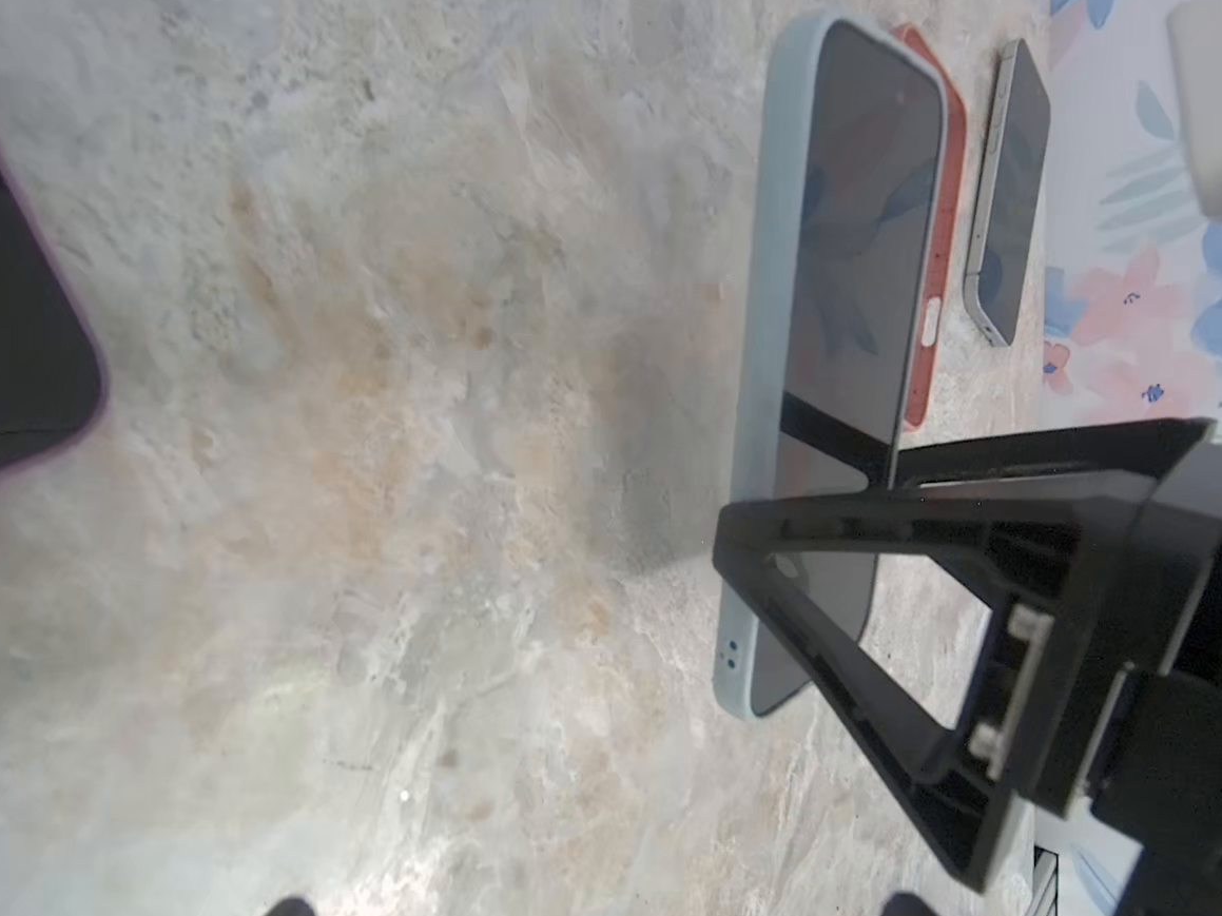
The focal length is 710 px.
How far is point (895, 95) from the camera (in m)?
0.155
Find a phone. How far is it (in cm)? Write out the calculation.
Position in the image: (1021, 108)
Endpoints: (986, 336), (1030, 51)
Size in pixels = sqrt((1030 - 986)^2 + (336 - 51)^2) = 288 px
True size ≈ 15.5 cm
Distance from the camera = focal length * true size / size in pixels = 710 * 15.5 / 288 = 38.2 cm
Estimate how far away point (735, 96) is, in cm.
22.7
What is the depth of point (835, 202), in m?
0.149
